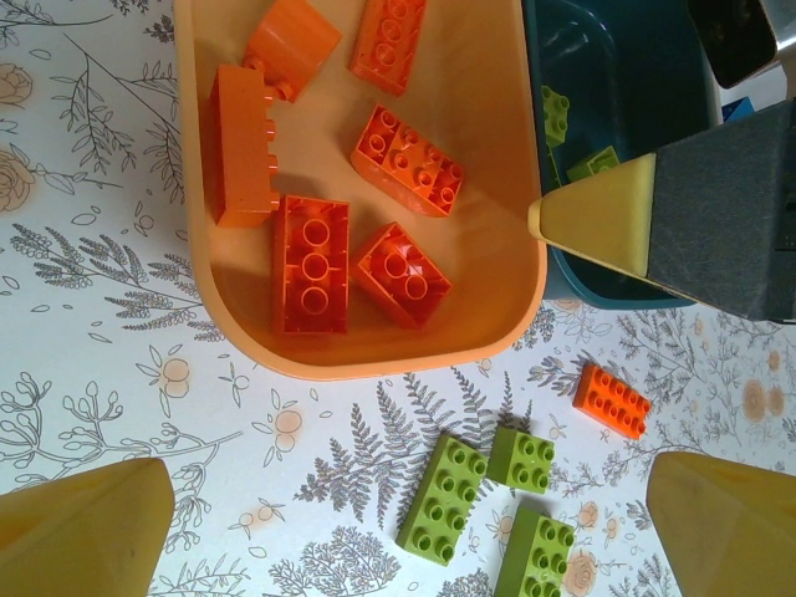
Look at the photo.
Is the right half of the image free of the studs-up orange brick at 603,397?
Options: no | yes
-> no
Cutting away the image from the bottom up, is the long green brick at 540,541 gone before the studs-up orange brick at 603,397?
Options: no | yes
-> yes
